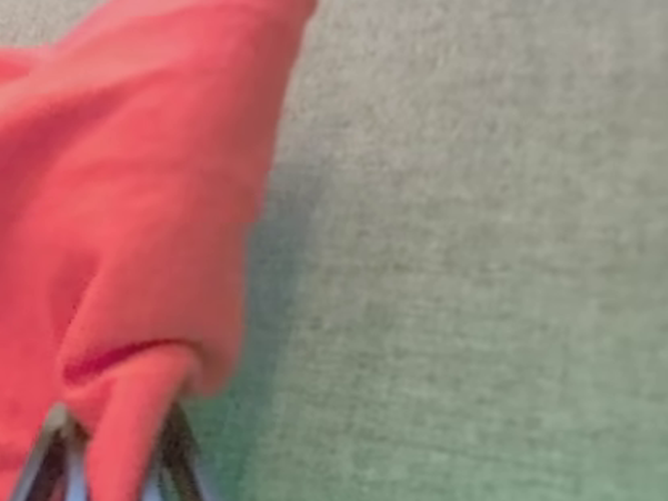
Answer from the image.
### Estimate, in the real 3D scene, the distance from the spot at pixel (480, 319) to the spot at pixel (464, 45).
Around 1.9 in.

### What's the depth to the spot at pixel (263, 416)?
Roughly 4.2 in from the viewpoint.

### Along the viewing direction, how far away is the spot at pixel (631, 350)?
Depth: 4.2 in.

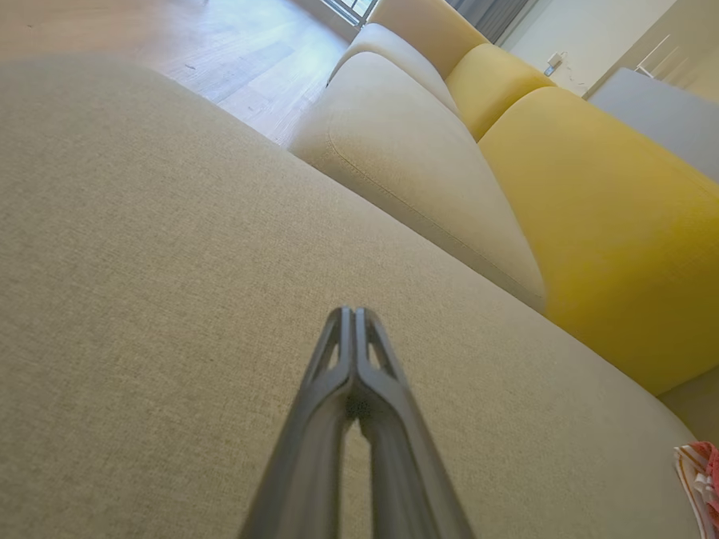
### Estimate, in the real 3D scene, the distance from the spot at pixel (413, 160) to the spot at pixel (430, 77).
Around 48.4 in.

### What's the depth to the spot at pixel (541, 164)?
Roughly 42.4 in from the viewpoint.

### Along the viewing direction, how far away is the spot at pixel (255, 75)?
Depth: 58.0 in.

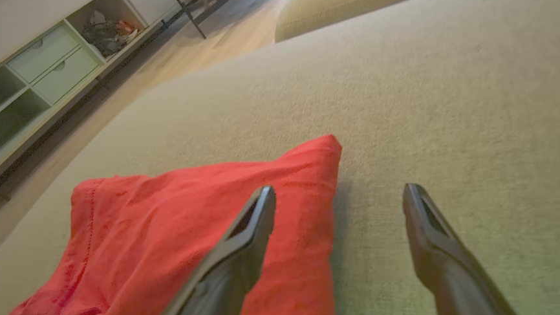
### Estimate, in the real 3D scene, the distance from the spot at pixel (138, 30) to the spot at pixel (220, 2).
Around 26.5 in.

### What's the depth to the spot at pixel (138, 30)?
Roughly 95.2 in from the viewpoint.

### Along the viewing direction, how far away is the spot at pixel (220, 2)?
Depth: 85.6 in.

